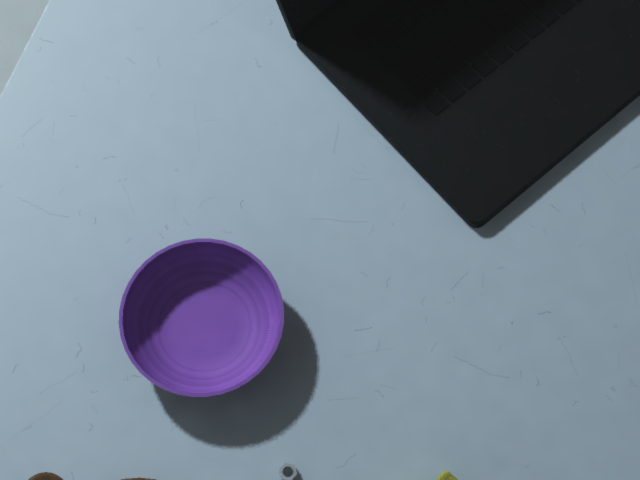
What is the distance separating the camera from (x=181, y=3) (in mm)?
1182

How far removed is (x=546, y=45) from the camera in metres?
1.156

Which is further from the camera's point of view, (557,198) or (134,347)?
(557,198)

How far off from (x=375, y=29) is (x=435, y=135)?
11.3cm

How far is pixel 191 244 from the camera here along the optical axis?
3.510ft

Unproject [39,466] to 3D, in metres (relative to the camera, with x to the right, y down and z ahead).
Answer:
(-0.221, 0.179, 1.039)

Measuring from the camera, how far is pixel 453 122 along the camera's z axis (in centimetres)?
113.0

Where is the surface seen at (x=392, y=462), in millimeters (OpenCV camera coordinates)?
(57, 176, 1042)

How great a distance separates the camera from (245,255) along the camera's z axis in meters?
1.067

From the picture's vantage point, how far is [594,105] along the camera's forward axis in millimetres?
1136

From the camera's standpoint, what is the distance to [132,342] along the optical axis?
3.449 ft

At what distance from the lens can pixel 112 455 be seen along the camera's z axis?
104.3 centimetres

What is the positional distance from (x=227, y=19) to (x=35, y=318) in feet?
1.039

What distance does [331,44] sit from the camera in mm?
1155

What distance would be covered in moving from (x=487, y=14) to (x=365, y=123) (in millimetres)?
148

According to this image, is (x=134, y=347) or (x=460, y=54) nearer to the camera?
(x=134, y=347)

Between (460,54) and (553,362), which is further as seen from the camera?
(460,54)

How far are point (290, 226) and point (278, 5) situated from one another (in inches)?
7.58

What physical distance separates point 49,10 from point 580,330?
1.785ft

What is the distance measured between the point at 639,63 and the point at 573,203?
142mm

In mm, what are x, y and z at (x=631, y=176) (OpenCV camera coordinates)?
(266, -54, 1126)
